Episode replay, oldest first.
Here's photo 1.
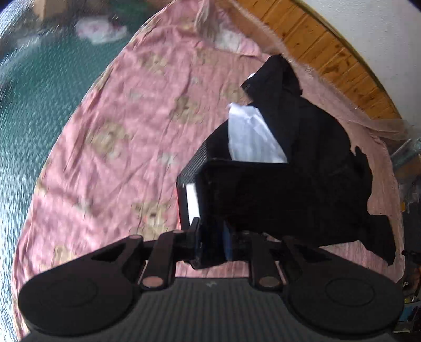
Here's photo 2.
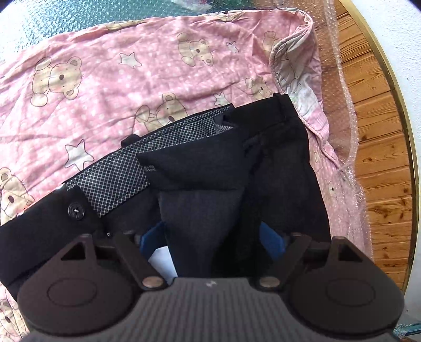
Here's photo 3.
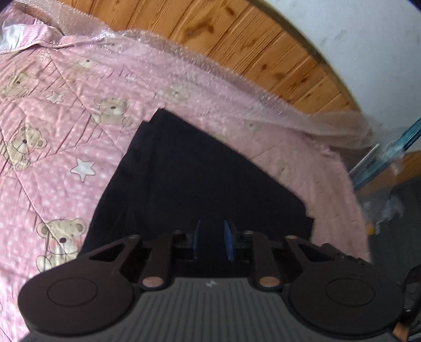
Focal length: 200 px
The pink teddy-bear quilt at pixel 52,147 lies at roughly 16 centimeters from the camera.
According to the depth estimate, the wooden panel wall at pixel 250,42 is 33 centimeters from the camera.
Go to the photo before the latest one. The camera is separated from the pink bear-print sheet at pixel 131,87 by 17 centimeters.
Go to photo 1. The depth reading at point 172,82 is 31 centimeters.
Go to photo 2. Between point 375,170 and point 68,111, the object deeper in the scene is point 375,170.
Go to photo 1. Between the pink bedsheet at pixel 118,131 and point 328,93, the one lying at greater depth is point 328,93.
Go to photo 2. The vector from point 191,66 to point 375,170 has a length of 45 centimeters.
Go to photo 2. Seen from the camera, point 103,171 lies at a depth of 14 centimeters.
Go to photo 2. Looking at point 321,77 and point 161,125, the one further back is point 321,77.
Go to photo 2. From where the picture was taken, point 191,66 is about 22 centimeters away.
